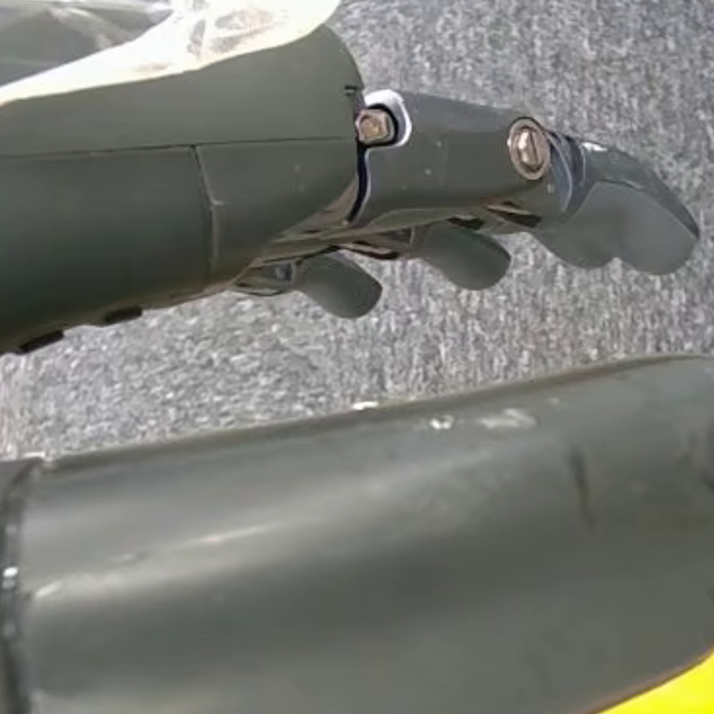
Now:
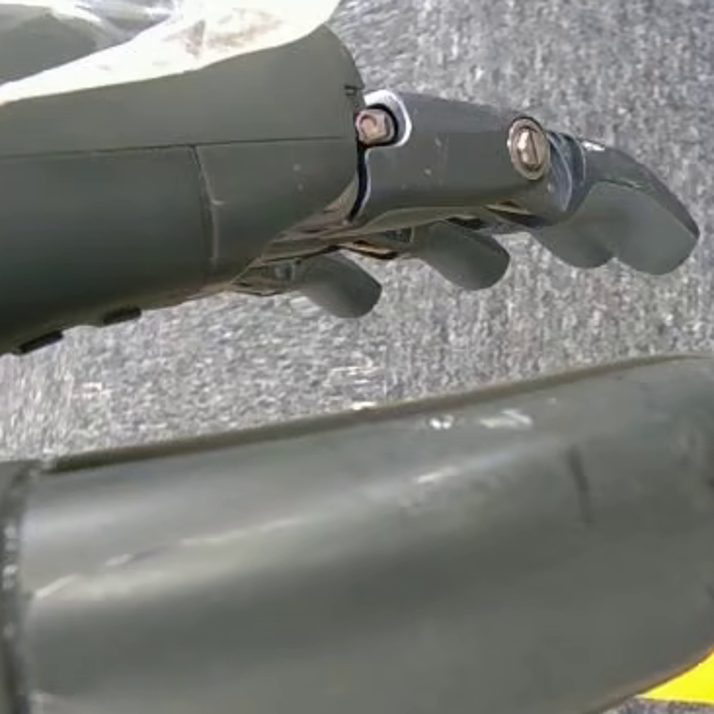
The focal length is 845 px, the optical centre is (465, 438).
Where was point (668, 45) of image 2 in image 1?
[576, 97]
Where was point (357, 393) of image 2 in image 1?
hidden
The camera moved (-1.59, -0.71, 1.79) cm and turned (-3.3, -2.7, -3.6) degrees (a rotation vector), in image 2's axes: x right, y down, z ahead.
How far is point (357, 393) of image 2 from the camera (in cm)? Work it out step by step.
Match in image 1: hidden, so can't triangulate
Depth: about 75.4 cm
